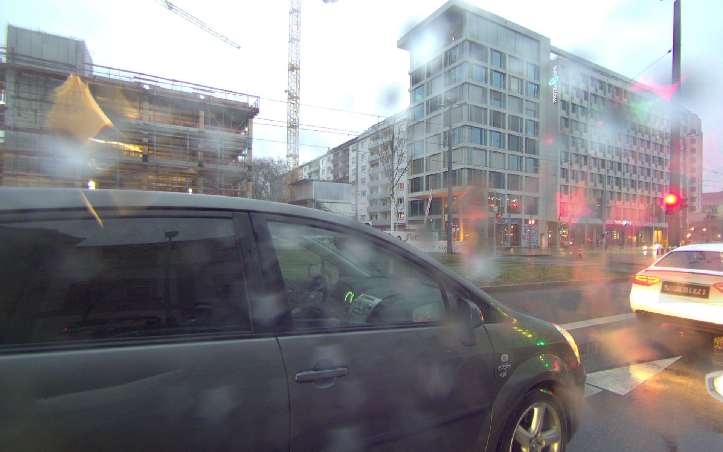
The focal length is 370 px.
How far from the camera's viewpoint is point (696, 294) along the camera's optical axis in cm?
505

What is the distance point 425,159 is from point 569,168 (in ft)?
86.3

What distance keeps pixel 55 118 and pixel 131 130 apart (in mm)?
7050

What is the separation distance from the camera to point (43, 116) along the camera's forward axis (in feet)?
115

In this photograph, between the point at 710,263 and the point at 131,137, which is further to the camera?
the point at 131,137

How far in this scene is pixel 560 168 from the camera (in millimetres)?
64353

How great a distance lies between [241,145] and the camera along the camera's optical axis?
4736 cm

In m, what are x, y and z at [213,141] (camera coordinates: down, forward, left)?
(-9.44, 41.61, 16.92)

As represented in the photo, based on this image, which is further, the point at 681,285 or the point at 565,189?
the point at 565,189

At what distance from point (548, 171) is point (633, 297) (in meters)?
65.4

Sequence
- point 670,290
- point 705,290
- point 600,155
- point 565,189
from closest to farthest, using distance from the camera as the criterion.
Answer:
point 705,290 < point 670,290 < point 565,189 < point 600,155

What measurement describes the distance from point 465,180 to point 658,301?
2049 inches

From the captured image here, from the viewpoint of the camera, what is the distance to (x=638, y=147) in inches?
3034

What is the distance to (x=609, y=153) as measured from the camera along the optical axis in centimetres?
7128

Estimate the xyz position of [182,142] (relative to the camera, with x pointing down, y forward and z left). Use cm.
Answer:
(-1020, 4584, 2243)

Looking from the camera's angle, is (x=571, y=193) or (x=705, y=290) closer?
(x=705, y=290)

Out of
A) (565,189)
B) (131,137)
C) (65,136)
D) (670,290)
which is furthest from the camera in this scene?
(565,189)

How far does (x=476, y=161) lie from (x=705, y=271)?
54.1 metres

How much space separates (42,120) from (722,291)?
4727 cm

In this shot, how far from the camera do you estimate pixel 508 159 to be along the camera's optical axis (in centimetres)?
6003

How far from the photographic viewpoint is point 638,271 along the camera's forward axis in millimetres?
5683

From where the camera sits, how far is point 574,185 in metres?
66.4

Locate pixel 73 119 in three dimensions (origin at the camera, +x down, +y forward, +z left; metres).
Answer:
(-10.16, 36.06, 28.26)
